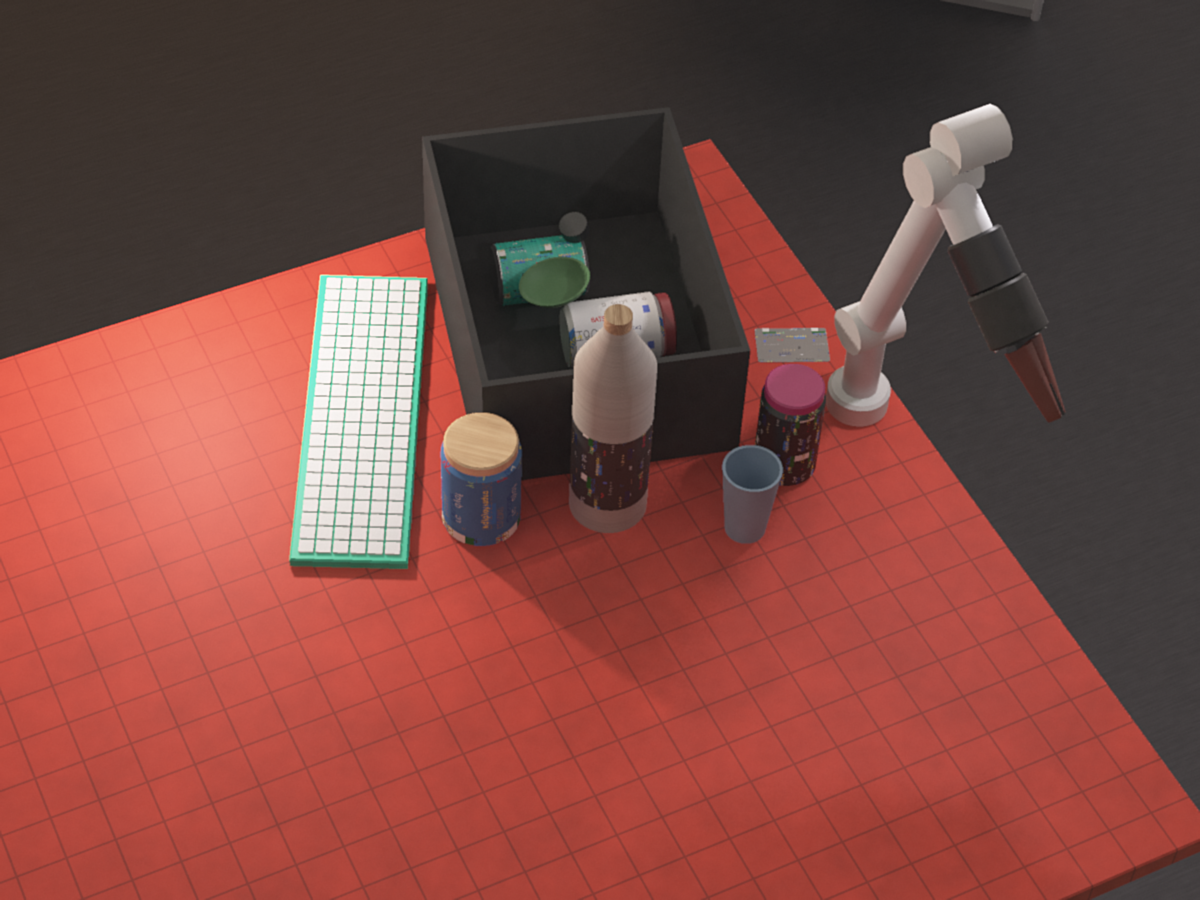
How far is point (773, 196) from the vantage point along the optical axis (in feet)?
13.751

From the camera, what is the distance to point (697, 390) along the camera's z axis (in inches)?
110.08

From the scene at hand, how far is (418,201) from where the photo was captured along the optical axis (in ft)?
13.634

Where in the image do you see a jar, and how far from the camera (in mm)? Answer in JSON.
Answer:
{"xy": [481, 479], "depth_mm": 2698}

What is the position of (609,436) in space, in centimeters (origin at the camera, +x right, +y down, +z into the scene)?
(1.0, -1.4, 268.1)

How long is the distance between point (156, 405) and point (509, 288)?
435mm

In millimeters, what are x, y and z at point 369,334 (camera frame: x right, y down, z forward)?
(-273, -137, 2970)

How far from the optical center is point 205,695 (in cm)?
265.1

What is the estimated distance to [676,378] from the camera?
2.773 m

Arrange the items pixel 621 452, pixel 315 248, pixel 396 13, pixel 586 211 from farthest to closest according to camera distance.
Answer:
pixel 396 13 > pixel 315 248 > pixel 586 211 > pixel 621 452

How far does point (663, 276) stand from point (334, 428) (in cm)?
46.6

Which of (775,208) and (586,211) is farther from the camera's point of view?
(775,208)

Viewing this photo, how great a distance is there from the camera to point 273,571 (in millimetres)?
2759

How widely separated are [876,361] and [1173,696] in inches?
38.52

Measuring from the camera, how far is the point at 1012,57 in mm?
4437

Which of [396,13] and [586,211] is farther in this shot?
[396,13]

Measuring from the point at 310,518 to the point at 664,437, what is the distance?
1.343ft

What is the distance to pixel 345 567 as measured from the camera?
2.763 metres
